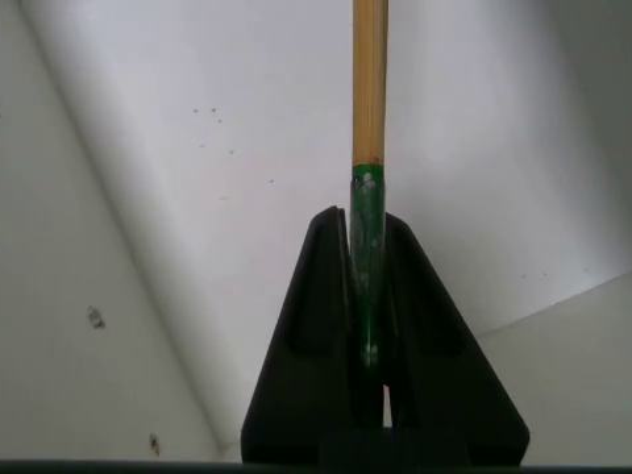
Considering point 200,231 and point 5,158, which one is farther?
point 200,231

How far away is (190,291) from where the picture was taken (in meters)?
0.249

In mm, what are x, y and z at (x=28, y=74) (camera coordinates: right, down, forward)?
(-148, -84, 225)

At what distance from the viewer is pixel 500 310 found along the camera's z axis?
9.65 inches

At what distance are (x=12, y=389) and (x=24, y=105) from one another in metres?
0.137

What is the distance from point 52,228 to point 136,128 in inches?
3.19

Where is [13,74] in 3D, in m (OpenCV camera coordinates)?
(-0.148, -0.080, 0.214)

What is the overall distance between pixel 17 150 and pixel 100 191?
2.08 inches

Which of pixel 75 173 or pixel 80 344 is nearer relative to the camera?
pixel 80 344

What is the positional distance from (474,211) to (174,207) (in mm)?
172

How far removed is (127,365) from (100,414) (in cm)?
3.0

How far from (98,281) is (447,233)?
184 millimetres

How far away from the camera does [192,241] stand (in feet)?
0.819

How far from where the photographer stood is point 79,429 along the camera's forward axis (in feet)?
0.528

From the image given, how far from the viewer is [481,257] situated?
246 millimetres

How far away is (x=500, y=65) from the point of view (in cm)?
24.4

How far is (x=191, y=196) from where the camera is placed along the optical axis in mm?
249

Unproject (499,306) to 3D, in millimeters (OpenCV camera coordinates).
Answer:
(105, 40, 245)

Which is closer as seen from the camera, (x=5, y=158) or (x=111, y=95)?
(x=5, y=158)

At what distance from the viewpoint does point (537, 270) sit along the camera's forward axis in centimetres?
24.5

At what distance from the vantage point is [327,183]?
24.7 centimetres
